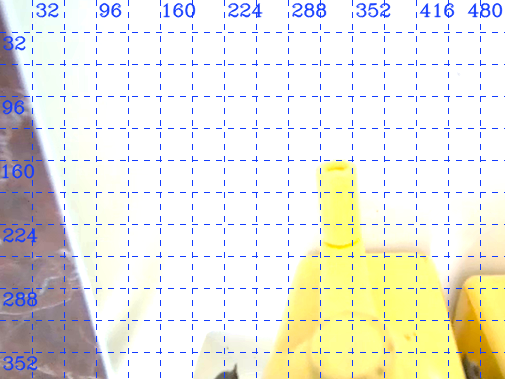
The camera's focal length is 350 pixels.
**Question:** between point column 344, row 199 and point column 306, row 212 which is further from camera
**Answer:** Point column 306, row 212.

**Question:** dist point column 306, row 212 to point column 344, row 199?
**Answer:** 0.028m.

